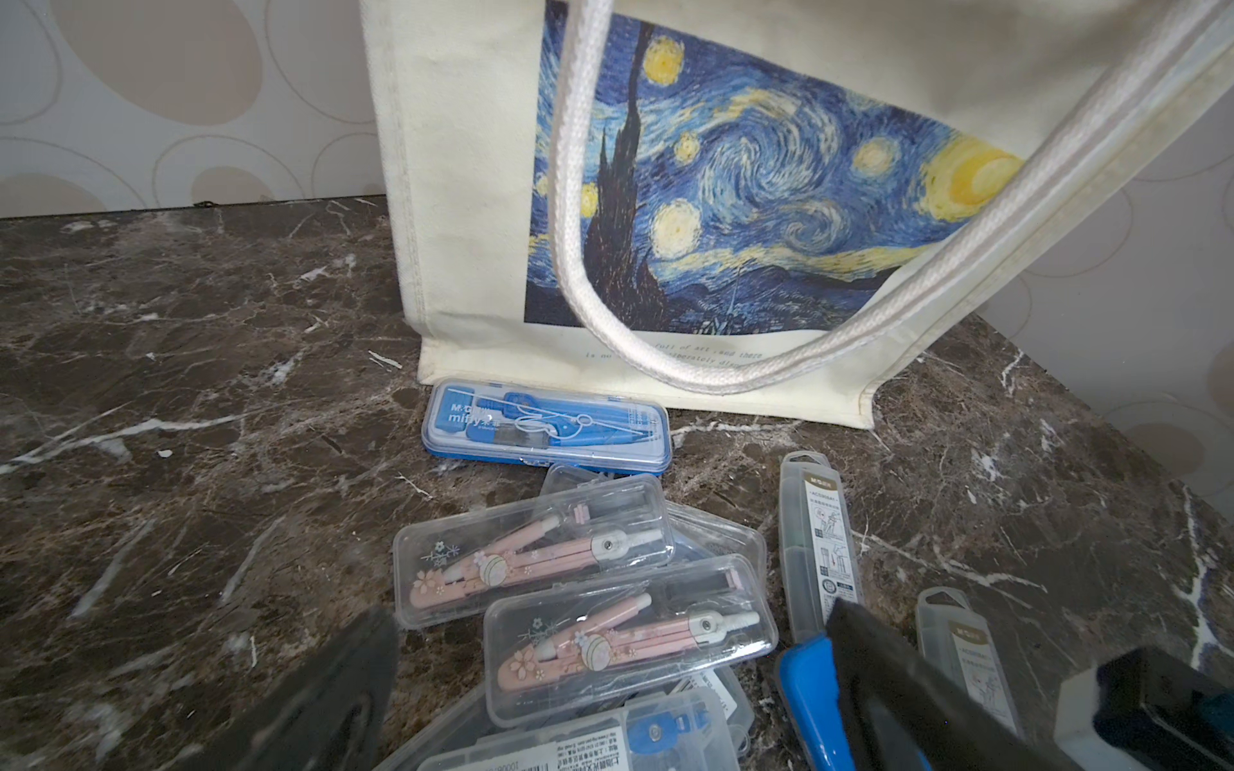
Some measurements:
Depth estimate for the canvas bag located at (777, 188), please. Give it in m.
0.224 m.
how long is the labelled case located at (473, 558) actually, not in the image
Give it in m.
0.137 m.
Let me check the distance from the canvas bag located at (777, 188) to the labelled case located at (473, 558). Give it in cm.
23.3 cm.
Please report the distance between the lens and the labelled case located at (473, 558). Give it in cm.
21.2 cm.
